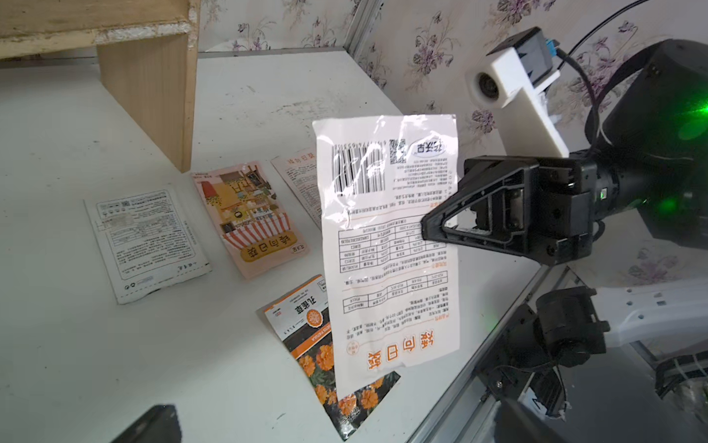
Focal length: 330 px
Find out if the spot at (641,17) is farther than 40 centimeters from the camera yes
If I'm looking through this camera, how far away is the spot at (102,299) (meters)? 0.348 meters
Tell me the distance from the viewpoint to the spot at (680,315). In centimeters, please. 41.2 centimeters
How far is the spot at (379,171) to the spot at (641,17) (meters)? 0.685 meters
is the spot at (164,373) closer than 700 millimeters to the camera yes
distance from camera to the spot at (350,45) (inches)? 38.0 inches
